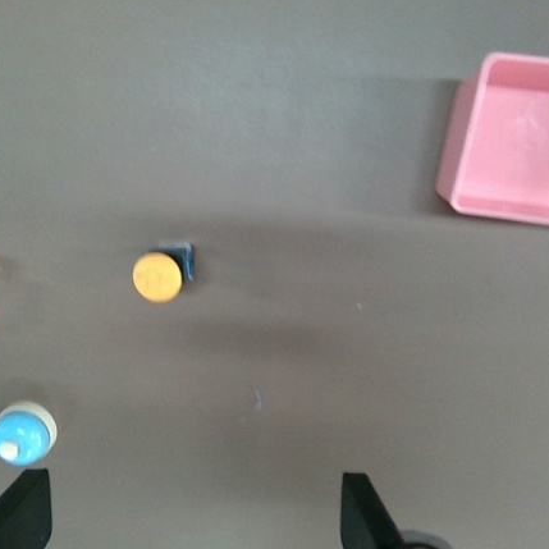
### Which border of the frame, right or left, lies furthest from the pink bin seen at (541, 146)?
Left

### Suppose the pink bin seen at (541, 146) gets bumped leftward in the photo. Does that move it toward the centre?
Yes

